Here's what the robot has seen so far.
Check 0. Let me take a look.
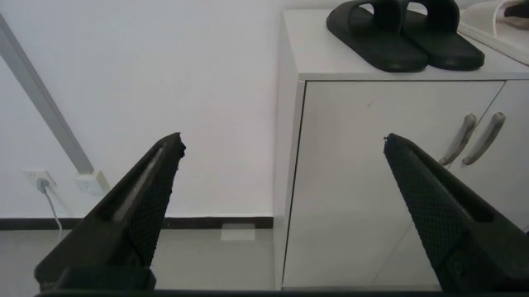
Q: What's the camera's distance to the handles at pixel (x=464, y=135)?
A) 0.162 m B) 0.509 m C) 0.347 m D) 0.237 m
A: C
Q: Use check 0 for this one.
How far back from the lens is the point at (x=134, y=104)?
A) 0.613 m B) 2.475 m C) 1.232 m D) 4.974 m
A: A
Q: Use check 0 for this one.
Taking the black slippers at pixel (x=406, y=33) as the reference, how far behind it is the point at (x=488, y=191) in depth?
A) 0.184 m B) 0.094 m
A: B
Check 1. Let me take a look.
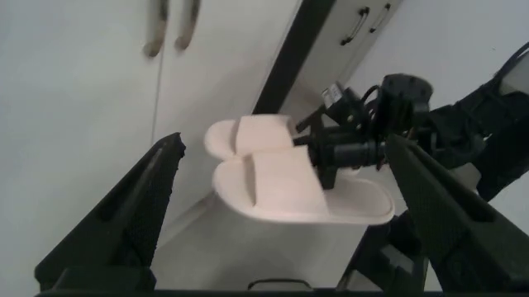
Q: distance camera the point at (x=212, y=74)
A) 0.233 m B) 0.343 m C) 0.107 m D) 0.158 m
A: B
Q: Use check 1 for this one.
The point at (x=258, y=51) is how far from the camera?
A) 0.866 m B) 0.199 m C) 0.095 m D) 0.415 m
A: D
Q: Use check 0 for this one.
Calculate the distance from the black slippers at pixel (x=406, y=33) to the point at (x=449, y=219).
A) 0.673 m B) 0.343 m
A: B
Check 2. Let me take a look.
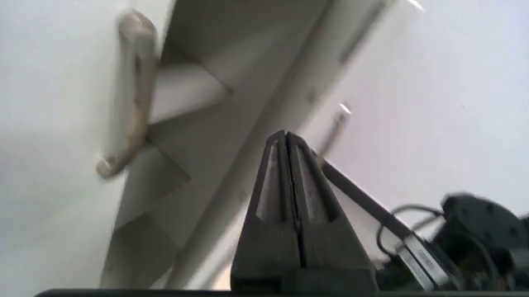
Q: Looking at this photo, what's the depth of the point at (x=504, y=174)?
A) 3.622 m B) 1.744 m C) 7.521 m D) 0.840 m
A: D
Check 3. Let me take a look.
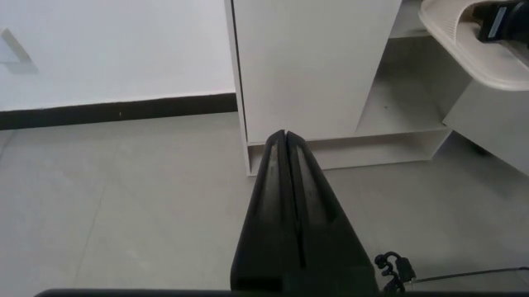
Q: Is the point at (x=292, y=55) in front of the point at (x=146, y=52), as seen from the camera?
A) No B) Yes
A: B
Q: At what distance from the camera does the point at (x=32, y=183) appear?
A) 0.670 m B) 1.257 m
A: A
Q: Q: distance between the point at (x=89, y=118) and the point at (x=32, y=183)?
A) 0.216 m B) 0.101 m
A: A
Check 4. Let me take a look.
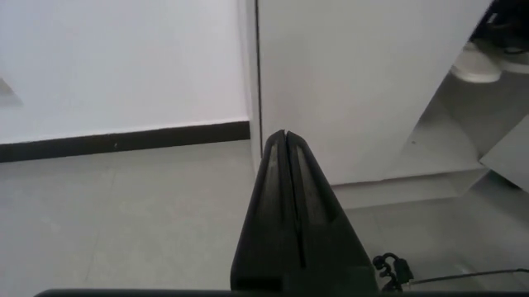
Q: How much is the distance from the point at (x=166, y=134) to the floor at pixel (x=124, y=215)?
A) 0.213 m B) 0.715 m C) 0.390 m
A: A
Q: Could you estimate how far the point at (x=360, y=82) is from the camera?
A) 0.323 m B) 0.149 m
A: A
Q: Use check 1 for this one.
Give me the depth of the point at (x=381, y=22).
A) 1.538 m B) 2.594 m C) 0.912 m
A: C
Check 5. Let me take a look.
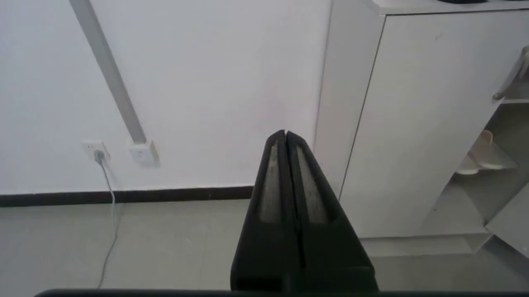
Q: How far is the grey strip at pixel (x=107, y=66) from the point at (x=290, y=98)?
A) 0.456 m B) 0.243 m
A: A
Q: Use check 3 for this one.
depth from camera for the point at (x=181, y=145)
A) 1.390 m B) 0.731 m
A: B
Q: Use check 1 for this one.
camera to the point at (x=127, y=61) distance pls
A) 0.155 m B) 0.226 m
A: B
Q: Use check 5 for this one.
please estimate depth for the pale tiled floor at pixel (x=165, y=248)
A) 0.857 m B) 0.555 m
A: A
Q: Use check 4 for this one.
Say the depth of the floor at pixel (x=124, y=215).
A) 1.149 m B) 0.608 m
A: B
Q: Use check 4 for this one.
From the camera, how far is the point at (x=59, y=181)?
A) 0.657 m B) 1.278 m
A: A
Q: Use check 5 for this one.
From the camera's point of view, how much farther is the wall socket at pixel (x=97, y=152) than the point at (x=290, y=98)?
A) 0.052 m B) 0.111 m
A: B
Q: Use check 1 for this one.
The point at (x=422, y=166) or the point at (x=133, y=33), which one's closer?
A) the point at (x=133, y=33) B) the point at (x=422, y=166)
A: B
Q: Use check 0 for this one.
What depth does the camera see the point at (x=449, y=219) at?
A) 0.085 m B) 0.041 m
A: A
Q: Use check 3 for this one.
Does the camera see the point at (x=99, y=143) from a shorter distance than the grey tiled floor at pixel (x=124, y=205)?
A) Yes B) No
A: B
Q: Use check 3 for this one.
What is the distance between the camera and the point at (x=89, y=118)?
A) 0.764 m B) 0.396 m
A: A
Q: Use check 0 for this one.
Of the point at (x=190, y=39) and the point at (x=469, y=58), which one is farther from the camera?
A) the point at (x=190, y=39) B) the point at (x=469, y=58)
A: A
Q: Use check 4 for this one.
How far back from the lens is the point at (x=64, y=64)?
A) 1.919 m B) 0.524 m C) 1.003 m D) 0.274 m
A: B
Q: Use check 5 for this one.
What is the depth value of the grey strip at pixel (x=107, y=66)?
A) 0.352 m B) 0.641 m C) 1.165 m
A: B
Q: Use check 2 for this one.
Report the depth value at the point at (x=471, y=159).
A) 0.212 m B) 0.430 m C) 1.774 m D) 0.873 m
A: D
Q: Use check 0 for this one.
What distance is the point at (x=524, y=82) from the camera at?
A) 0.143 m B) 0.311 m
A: B
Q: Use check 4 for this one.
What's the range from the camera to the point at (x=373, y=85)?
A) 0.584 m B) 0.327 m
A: B
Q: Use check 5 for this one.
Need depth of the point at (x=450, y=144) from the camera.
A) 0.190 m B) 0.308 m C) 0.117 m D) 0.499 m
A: D
